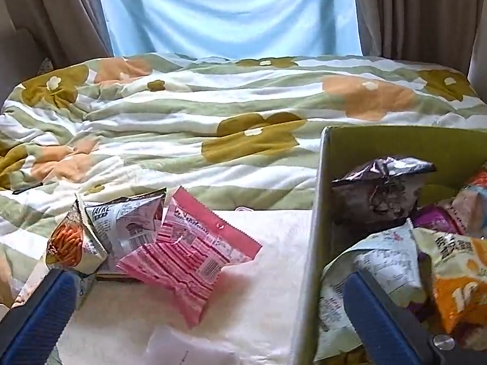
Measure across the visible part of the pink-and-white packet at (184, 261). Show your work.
Physical size ≈ 10.0 cm
Opposite edges: (163, 287), (220, 217)
Apparent size = √((220 - 163)² + (287 - 217)²) = 90 px
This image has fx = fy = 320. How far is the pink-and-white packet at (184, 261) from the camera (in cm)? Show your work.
Distance = focal length · physical size / apparent size = 320 · 10.0 / 90 = 35.6 cm
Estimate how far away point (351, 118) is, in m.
0.844
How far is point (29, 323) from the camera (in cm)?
7.4
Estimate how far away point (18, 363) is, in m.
0.063
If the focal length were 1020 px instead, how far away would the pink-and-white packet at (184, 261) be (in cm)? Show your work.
Distance = focal length · physical size / apparent size = 1020 · 10.0 / 90 = 113.3 cm
